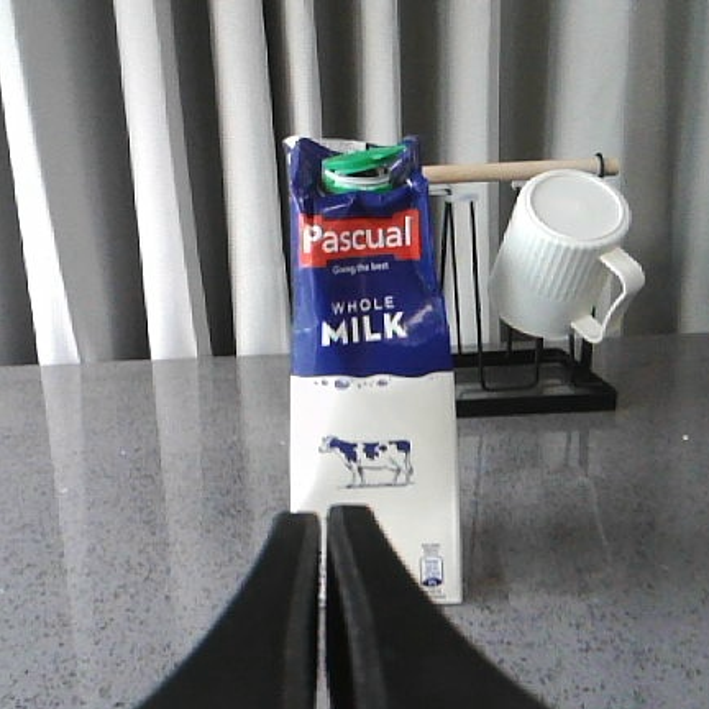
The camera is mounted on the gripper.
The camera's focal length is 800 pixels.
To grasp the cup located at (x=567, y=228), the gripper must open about 10 centimetres.
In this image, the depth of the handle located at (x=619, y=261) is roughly 54 centimetres.
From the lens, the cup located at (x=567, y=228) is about 55 centimetres away.
